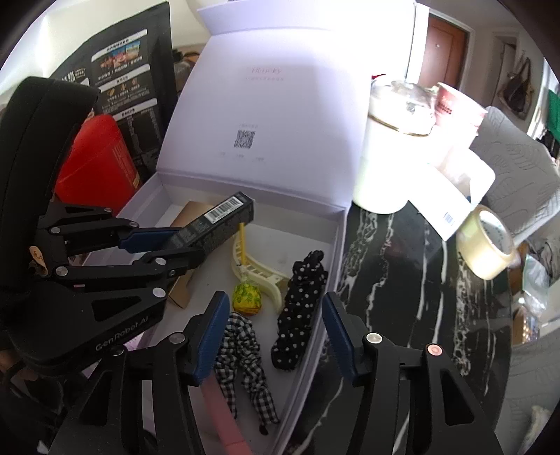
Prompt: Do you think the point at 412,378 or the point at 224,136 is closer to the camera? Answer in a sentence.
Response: In the depth comparison of the point at 412,378 and the point at 224,136, the closer one is the point at 412,378.

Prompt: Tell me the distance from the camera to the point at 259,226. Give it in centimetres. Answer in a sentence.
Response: The point at 259,226 sits 23.9 centimetres from the camera.

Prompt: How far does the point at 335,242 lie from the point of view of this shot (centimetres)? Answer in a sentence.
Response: The distance from the camera to the point at 335,242 is 18.3 centimetres.

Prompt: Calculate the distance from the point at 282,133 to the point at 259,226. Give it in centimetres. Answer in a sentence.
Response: The vector from the point at 282,133 to the point at 259,226 has a length of 10.4 centimetres.

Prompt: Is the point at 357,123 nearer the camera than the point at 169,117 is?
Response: Yes

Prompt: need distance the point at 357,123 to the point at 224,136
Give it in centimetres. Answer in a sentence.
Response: The point at 224,136 lies at a distance from the point at 357,123 of about 13.3 centimetres.

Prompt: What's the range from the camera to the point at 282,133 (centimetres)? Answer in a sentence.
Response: Seen from the camera, the point at 282,133 lies at a depth of 18.6 centimetres.

